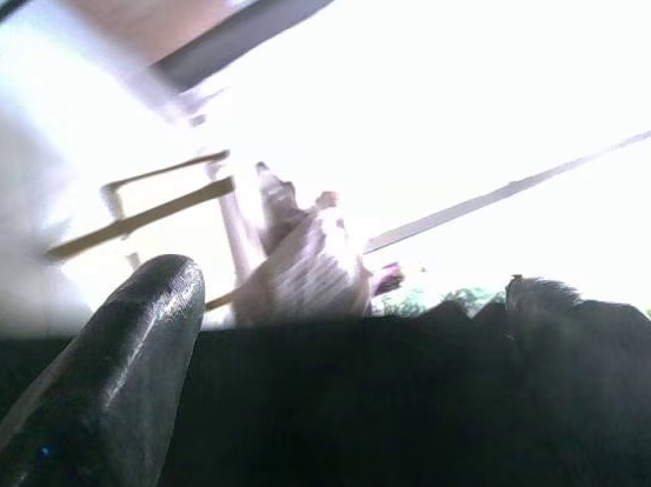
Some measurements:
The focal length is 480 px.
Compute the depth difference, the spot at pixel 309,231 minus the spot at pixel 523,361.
74.2 centimetres
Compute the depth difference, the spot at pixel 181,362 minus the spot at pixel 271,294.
-68.9 centimetres
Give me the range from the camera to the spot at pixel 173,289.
8.3 centimetres
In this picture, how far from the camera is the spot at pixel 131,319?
7.0 centimetres
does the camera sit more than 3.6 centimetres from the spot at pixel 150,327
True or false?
True
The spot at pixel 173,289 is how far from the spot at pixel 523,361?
6.8 centimetres
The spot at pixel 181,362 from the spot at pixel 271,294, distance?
69.5 centimetres
